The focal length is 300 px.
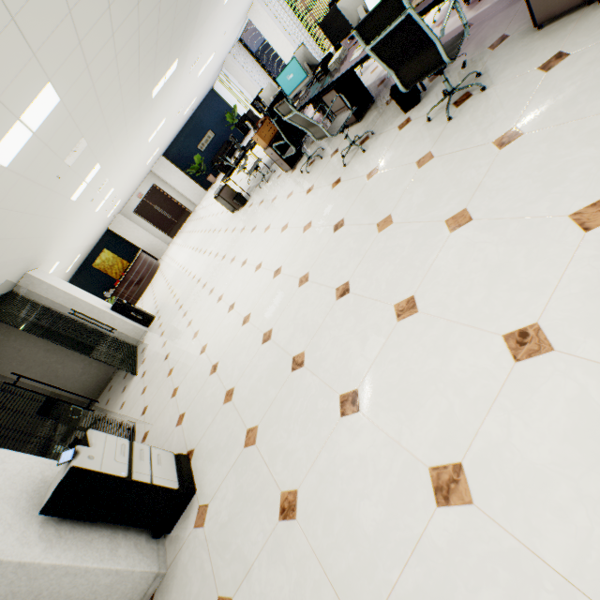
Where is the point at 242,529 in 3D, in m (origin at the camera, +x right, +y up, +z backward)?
(-0.40, -1.60, -2.10)

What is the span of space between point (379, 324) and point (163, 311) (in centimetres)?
760

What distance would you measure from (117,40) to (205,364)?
4263 mm

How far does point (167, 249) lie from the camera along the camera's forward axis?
1750 centimetres

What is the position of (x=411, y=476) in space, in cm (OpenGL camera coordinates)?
(55, -87, -148)

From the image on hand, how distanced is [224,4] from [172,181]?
37.3ft

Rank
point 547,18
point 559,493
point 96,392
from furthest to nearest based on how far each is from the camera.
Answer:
point 96,392 → point 547,18 → point 559,493

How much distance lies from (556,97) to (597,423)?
2.21 meters

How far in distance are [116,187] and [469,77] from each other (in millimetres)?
11289

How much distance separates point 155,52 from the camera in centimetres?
520

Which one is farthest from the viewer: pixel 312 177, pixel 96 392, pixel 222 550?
pixel 96 392

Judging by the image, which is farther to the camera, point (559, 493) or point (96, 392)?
point (96, 392)

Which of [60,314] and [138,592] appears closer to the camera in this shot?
[138,592]

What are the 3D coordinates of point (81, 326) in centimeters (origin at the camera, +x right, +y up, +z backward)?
(-567, -69, -777)

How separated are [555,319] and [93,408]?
33.9ft

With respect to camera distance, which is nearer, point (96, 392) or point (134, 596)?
point (134, 596)

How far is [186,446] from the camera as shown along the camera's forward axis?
10.9ft

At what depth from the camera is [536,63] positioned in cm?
243

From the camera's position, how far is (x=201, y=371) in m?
4.14

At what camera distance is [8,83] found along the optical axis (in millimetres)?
2543

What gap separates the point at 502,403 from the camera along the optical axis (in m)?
1.37

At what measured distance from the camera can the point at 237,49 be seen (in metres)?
14.4

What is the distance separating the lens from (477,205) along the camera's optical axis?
2.09 m
